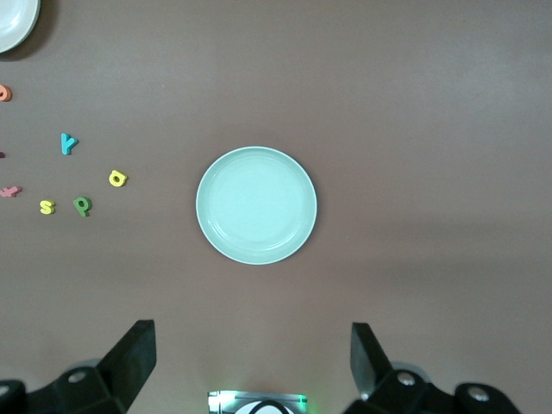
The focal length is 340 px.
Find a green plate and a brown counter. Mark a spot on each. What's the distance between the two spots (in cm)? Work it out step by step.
Green plate: pixel (256, 205), depth ≈ 56.6 cm
Brown counter: pixel (430, 112), depth ≈ 52.7 cm
Difference across the image ≈ 31.6 cm
Depth difference = 56.6 - 52.7 = 3.9 cm
Total distance = √(difference across the image² + depth difference²) = √(31.6² + 3.9²) = 31.8 cm
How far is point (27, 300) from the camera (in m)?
0.629
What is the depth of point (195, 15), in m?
0.508
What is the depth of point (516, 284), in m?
0.585
